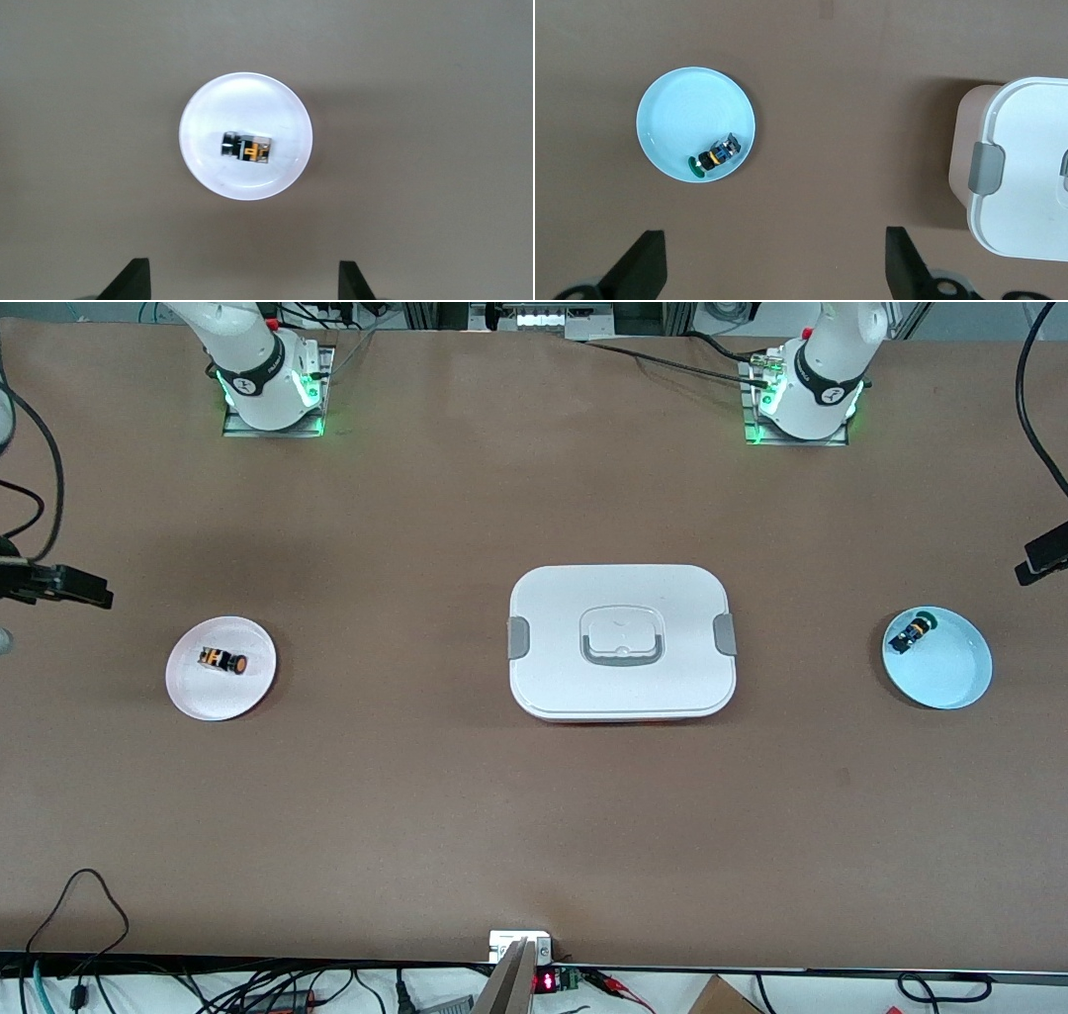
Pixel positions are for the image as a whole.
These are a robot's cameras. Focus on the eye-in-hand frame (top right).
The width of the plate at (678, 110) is 18.7 cm.
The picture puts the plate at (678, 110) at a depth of 59.2 cm.
